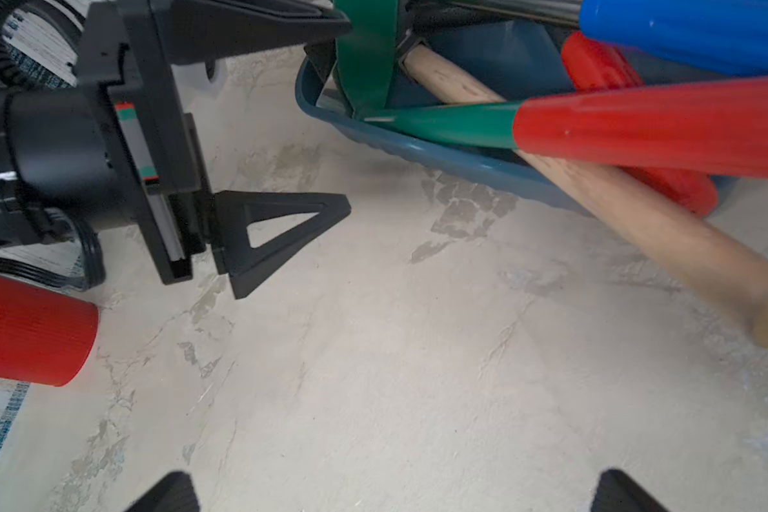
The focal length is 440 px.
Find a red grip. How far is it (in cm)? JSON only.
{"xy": [756, 127], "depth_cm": 11.8}
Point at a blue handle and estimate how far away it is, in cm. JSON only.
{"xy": [734, 28], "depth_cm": 15.0}
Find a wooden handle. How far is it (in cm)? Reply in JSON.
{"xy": [734, 278], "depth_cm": 13.5}
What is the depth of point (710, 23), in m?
0.157
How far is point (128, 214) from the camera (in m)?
0.184
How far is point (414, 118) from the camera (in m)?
0.307
